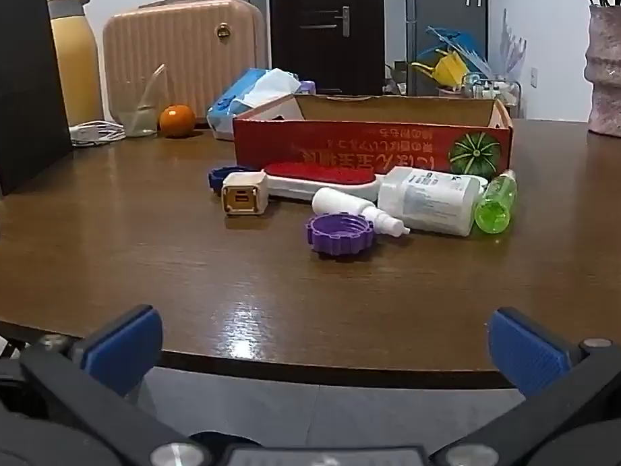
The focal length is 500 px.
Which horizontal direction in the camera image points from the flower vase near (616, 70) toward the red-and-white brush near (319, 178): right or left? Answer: left
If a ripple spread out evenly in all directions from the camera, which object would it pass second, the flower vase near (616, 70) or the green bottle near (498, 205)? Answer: the flower vase
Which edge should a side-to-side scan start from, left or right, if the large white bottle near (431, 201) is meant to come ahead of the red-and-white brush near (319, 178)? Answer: right
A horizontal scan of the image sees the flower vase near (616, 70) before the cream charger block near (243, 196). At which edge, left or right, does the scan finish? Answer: left
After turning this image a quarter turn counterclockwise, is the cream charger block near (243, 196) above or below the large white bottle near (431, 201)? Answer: below
